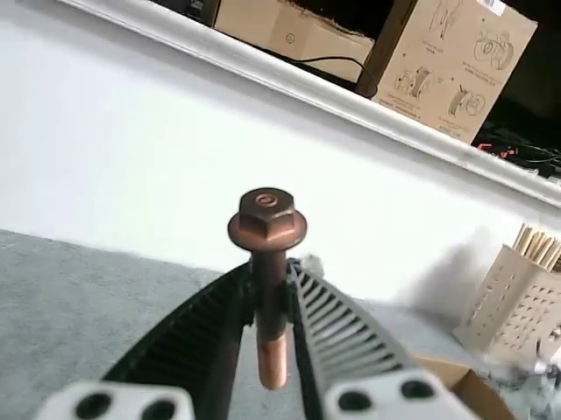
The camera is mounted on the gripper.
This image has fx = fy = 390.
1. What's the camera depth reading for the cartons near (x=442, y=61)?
459 millimeters
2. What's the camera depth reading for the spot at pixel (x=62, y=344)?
298 millimeters
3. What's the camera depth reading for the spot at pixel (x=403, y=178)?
532 millimeters
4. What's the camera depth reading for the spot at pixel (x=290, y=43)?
470 millimeters
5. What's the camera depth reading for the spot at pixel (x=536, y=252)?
565 millimeters
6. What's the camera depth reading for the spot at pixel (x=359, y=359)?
85 millimeters
